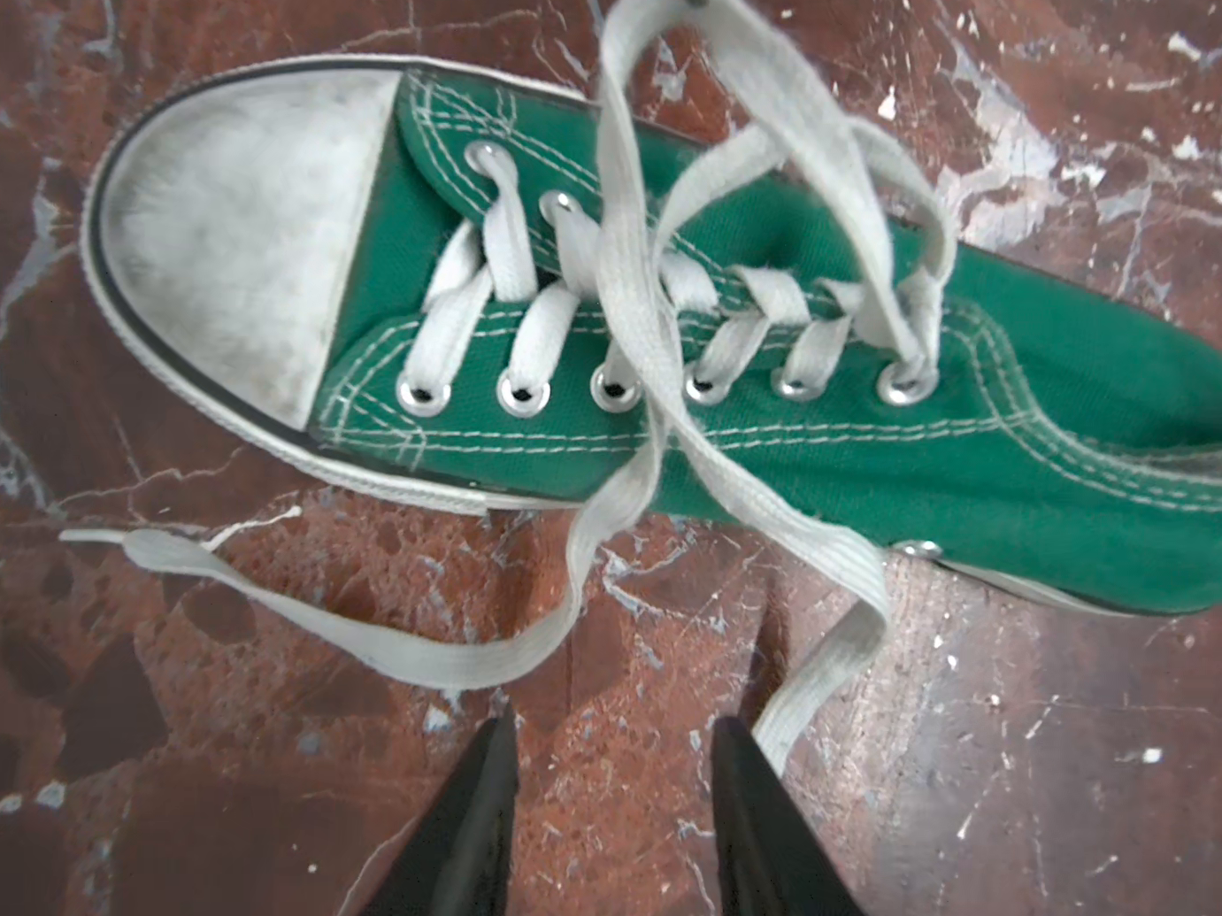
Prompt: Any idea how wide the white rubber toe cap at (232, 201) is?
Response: 0.048 m

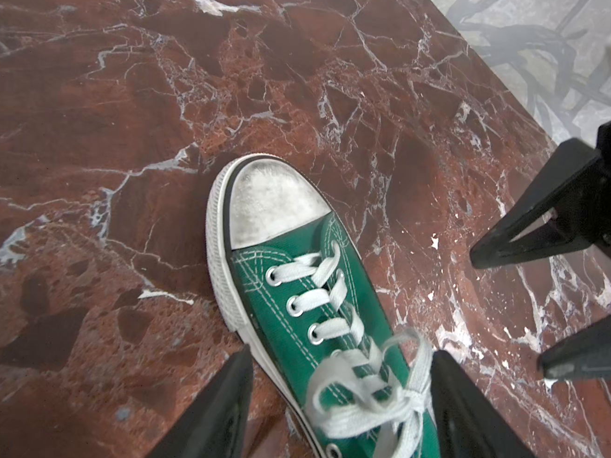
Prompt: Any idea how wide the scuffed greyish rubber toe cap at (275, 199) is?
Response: 0.055 m

